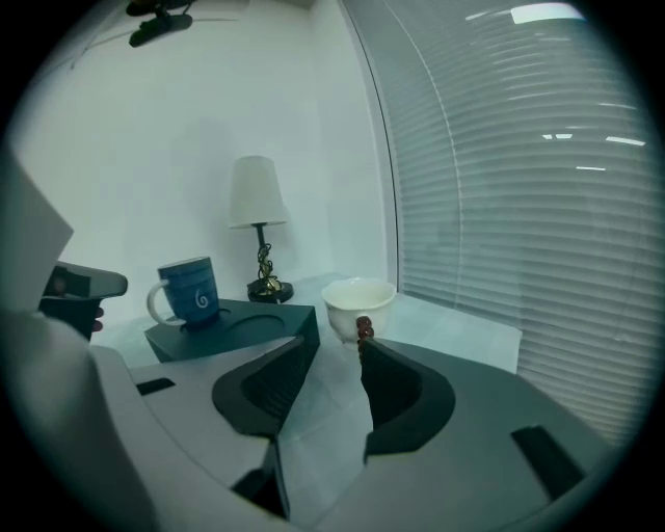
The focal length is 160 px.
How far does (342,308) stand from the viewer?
0.573ft

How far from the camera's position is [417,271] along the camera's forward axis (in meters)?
0.376

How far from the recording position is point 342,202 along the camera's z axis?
51.4cm

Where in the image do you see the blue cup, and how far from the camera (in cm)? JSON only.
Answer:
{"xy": [191, 293], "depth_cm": 15.3}

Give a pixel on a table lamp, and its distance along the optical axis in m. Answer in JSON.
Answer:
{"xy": [257, 196], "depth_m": 0.329}

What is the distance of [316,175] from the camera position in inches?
21.71

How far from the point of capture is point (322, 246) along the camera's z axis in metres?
0.606

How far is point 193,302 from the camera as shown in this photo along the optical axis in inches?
6.10

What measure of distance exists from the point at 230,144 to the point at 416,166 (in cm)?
55.0

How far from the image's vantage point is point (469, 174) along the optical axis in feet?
0.747

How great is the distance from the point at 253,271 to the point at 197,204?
27.2 cm

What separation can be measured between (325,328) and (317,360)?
0.249ft

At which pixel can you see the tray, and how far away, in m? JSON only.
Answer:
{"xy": [234, 327], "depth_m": 0.173}

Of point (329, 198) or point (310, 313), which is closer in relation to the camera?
point (310, 313)

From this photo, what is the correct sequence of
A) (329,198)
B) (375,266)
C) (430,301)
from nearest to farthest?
(430,301)
(375,266)
(329,198)

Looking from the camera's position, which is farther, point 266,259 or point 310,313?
point 266,259

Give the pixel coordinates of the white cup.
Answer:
(357, 306)

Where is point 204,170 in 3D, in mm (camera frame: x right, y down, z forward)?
(-389, -279, 354)

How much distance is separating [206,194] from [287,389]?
539 millimetres

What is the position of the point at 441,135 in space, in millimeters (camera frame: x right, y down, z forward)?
(235, -278, 244)

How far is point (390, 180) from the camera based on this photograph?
1.184ft
